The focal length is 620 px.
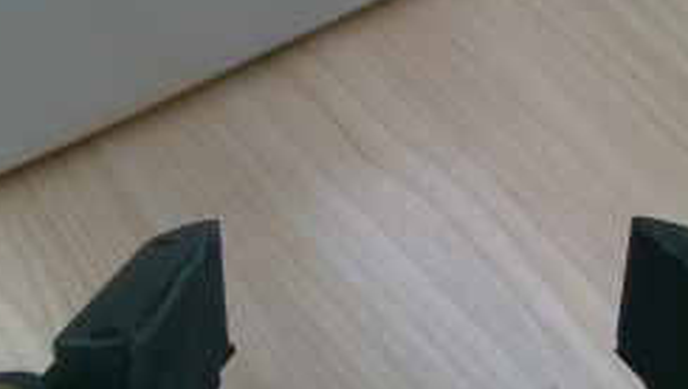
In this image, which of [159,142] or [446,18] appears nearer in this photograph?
[159,142]

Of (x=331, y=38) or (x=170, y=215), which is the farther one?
(x=331, y=38)

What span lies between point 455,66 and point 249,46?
0.263ft

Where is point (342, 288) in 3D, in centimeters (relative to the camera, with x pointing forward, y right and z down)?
(18.4, 0.0, 2.8)

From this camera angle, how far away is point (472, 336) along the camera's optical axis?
0.18 meters

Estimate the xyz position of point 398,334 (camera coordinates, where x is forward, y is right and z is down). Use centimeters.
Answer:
(18.0, 1.6, 4.1)

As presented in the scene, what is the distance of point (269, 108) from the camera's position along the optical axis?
0.688ft

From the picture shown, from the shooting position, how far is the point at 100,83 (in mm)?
170

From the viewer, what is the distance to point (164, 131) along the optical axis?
0.654 feet

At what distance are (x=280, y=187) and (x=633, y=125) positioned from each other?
0.14 meters

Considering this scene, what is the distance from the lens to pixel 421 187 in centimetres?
20.5

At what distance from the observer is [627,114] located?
235 millimetres

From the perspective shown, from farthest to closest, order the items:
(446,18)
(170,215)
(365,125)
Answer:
(446,18)
(365,125)
(170,215)

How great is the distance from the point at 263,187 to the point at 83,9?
73mm

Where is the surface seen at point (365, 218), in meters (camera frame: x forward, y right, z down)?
(0.196, 0.007, 0.008)

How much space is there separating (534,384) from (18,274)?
150 mm

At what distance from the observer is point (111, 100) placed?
7.00 inches

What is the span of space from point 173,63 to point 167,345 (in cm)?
12.5

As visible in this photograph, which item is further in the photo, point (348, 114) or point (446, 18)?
point (446, 18)

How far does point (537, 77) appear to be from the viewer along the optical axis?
0.24 meters

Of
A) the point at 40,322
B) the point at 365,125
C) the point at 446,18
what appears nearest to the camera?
the point at 40,322

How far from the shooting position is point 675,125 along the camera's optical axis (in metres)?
0.24

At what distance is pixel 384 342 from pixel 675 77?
0.17 m
